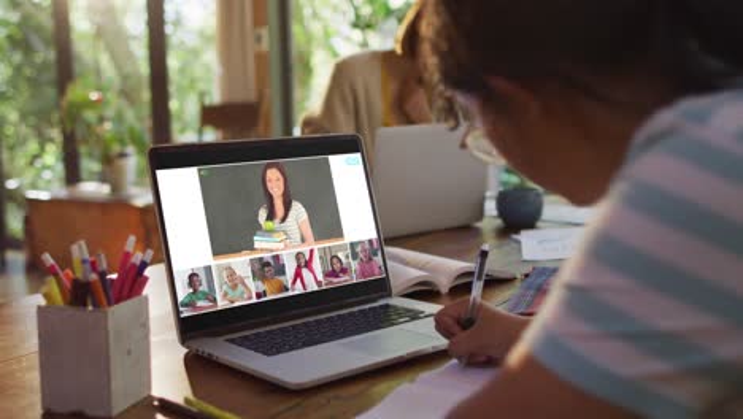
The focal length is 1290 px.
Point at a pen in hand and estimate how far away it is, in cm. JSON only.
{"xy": [477, 289], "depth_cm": 156.5}
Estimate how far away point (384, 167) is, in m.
2.248
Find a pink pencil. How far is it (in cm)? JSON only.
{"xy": [123, 265], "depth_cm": 138.6}
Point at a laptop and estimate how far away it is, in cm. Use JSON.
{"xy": [277, 262], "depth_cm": 165.5}
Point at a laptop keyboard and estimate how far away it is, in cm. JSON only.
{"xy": [327, 329], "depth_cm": 161.5}
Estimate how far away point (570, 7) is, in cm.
107.2
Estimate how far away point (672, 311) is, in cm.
101.4
